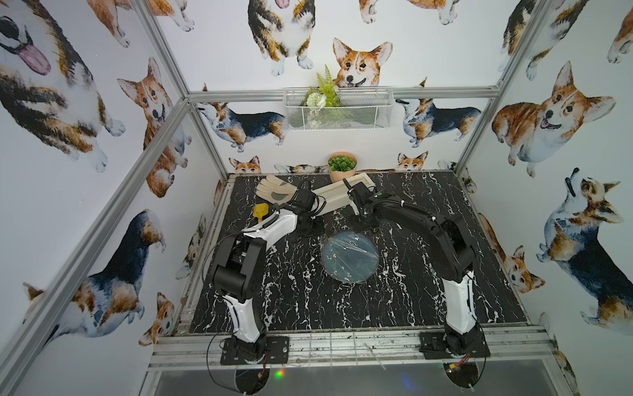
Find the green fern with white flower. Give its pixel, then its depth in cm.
(323, 94), 83.5 cm
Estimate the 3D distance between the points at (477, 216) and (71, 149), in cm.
137.6
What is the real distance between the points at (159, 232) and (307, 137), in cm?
67.3
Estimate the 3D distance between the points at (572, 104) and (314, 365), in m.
1.058
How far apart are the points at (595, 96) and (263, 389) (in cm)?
119.0
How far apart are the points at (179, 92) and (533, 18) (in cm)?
121.0
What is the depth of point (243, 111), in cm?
101.2
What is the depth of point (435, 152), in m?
1.198
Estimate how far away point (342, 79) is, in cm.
92.7
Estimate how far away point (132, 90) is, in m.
0.697
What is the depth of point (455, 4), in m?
0.755
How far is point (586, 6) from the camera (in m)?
0.653
